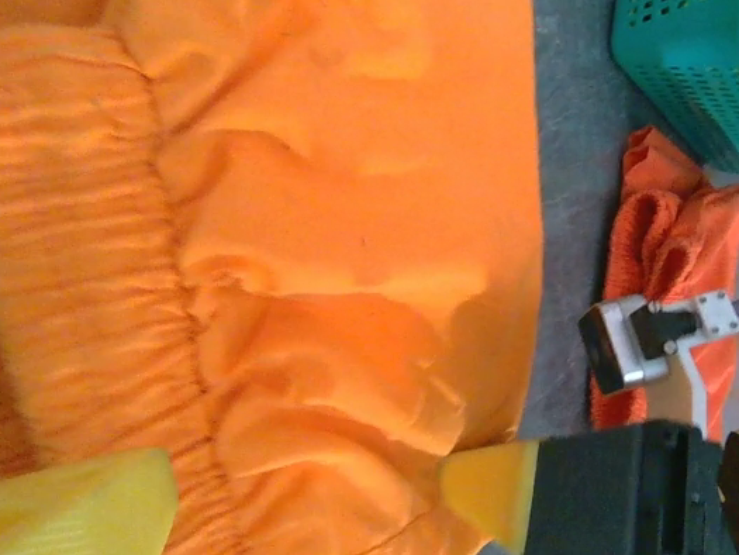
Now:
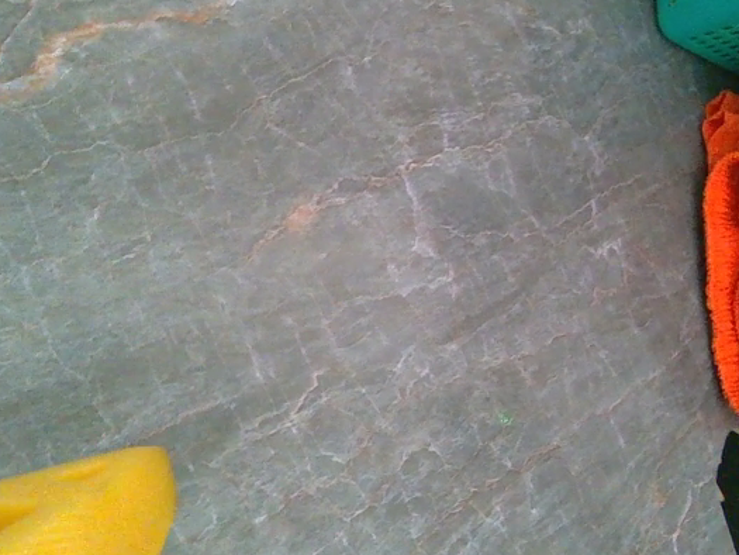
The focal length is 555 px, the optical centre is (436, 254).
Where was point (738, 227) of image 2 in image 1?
[636, 261]
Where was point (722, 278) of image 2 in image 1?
hidden
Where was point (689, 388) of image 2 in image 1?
[565, 409]
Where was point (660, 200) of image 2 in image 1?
[578, 223]
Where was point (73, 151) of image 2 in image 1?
out of view
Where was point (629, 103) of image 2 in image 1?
[572, 118]
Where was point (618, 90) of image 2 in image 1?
[565, 103]
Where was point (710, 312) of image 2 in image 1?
hidden
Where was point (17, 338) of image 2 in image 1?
out of view
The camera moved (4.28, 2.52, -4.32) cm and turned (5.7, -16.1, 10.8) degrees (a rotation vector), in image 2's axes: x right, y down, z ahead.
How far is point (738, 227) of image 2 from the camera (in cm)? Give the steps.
Match in image 1: (636, 261)
Lens distortion: small
Corrected for the turn = (636, 261) rotated by (-5.7, 16.1, -10.8) degrees = (841, 262)
Parallax in x = 841 - 738 = 103 px
Pixels from centre = 841 - 436 = 405 px
Depth = (focal length × move right - pixels from centre × move ahead) / parallax = (555 × 4.28 - 405 × (-4.32)) / 103 = (2375.4 - (-1749.6)) / 103 = 4125 / 103 = 40.0 cm
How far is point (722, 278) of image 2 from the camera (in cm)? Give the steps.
Match in image 1: hidden, so can't triangulate
Estimated depth ≈ 40.2 cm
